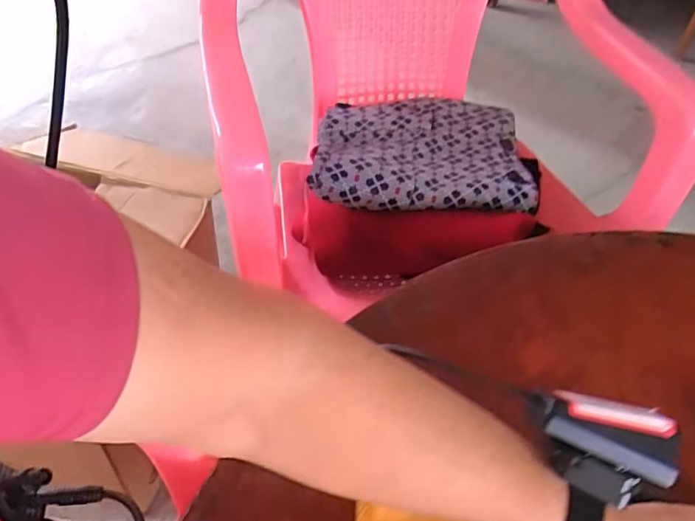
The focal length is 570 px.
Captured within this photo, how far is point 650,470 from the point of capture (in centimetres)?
27.3

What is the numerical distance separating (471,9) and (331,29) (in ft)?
0.632

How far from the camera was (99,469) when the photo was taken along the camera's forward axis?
0.701 m

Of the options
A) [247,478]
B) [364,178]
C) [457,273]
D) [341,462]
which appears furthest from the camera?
[364,178]

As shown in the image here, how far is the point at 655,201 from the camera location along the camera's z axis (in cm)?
64.7

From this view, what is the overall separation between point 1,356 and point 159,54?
156.7 centimetres

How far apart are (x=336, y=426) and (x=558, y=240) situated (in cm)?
31.8

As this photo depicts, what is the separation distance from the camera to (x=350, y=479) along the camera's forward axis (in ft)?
0.819

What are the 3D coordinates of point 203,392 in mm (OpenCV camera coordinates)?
(-54, 49, 212)

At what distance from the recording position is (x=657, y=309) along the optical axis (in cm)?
45.9

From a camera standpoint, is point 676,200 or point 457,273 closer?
point 457,273

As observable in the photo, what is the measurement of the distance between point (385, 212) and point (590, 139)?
44.45 inches

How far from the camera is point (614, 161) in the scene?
4.967 ft

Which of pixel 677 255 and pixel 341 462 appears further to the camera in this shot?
pixel 677 255

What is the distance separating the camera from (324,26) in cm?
74.4

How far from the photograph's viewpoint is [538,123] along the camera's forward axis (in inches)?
59.98

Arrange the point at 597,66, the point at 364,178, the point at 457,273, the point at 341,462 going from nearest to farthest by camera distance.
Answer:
the point at 341,462 < the point at 457,273 < the point at 364,178 < the point at 597,66

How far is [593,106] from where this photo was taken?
1496mm

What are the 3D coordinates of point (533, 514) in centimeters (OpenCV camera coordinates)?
(8.8, 11.9, 26.8)

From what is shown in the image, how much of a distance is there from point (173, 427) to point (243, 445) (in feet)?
0.118

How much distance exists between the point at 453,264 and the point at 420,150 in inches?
8.90

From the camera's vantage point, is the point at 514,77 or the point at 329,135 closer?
the point at 329,135

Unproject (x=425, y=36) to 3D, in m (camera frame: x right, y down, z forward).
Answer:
(0.107, -0.307, 0.781)
